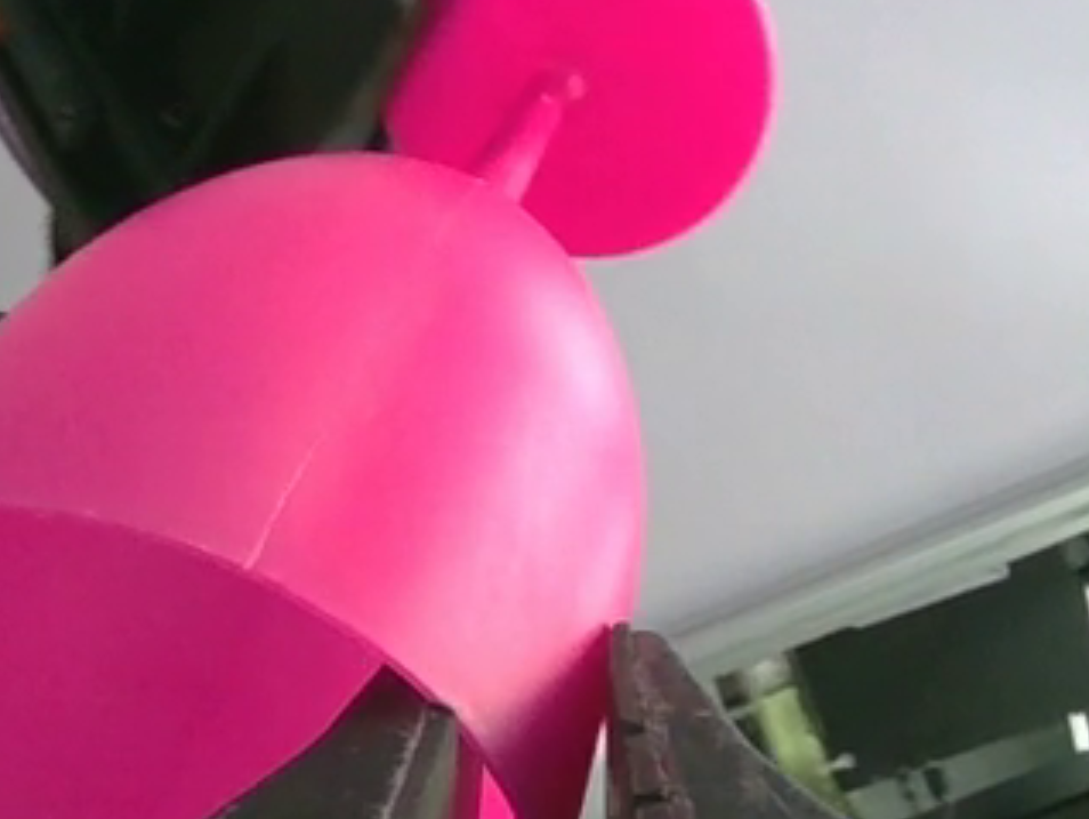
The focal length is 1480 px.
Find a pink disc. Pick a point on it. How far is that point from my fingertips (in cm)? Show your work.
Where the fingertips would meet: pixel (526, 632), depth ≈ 14.9 cm
Pink disc: pixel (594, 1), depth ≈ 25.4 cm
Ahead = object depth − fingertip depth = 25.4 − 14.9 = 10.5 cm
Right of the fingertips ≈ 0.9 cm
Down from the fingertips ≈ -9.5 cm
Total distance = √(ahead² + right² + down²) = √(10.5² + 0.9² + (-9.5)²) = 14.2 cm
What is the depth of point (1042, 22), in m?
0.749
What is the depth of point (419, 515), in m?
0.129
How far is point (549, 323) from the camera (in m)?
0.161
